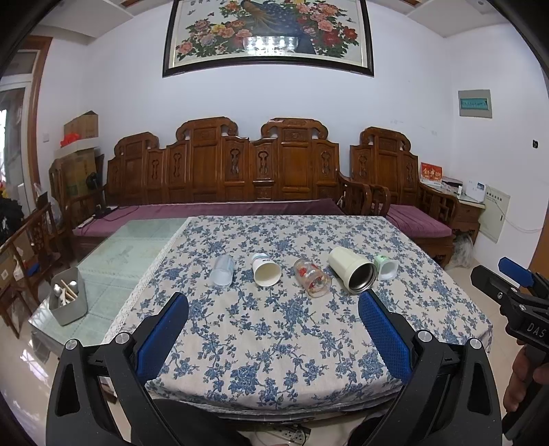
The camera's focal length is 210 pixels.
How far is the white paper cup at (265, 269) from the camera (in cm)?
54.4
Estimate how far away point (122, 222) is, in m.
1.21
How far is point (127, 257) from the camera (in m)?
0.64
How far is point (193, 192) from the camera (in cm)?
159.6
